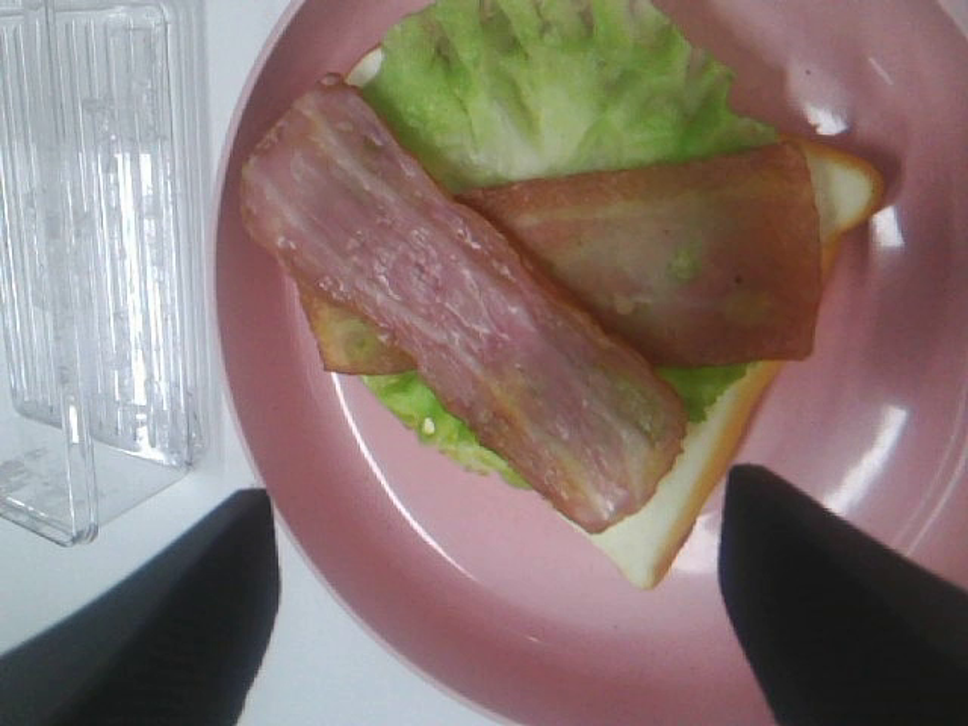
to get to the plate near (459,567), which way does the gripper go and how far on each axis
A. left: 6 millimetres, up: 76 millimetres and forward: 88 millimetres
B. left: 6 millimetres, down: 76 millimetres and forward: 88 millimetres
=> B
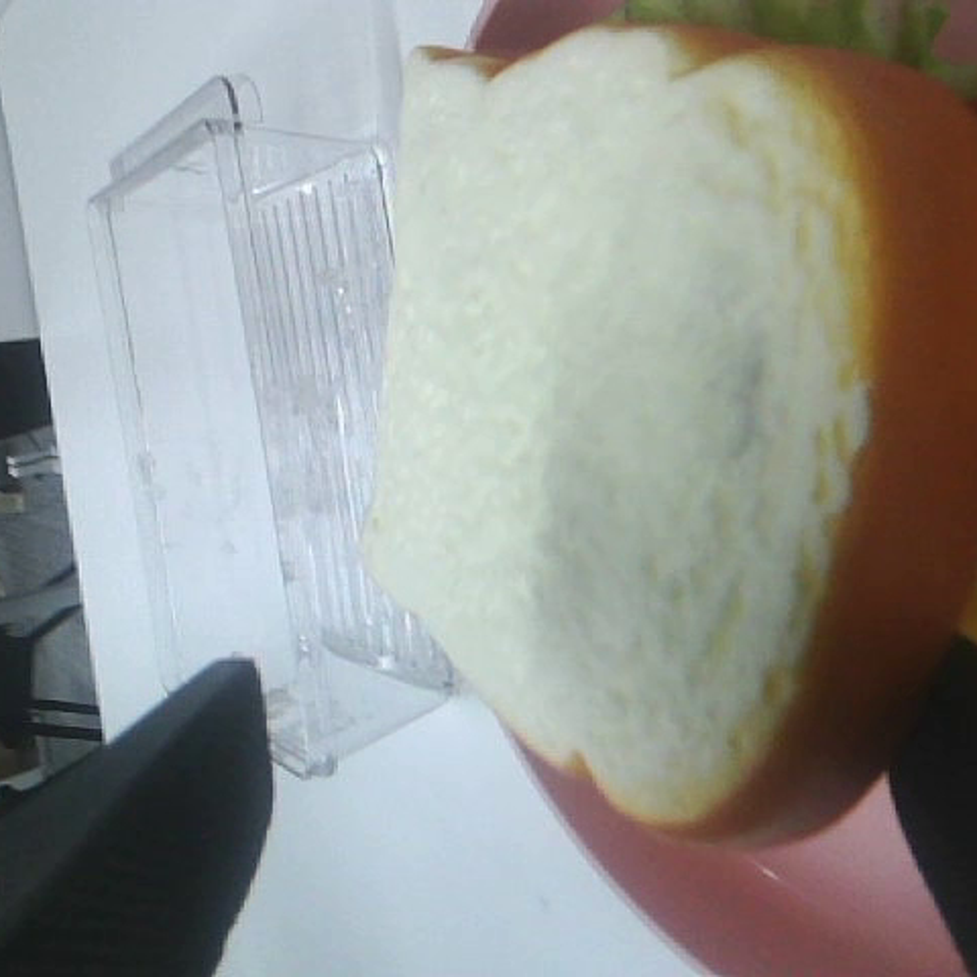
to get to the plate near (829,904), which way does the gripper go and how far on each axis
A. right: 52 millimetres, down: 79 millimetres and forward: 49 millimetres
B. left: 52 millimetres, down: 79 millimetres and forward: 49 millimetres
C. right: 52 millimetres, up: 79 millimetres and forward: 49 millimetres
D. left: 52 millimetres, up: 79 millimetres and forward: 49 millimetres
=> A
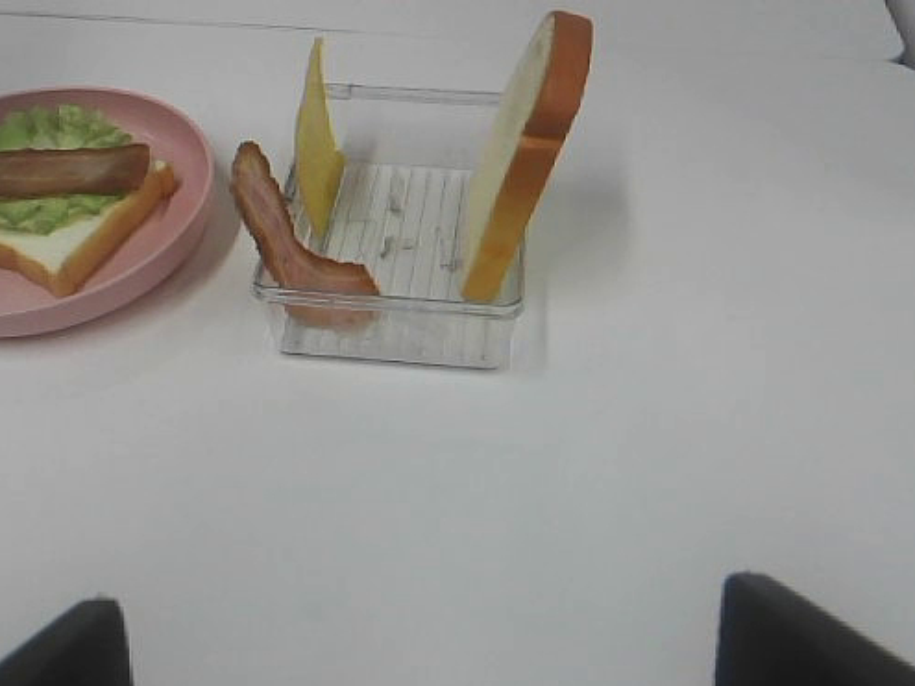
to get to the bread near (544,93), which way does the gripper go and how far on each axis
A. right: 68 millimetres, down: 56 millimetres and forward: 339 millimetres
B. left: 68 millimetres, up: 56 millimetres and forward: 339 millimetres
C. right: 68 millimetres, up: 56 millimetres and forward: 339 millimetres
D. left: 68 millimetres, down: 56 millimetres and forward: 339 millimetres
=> C
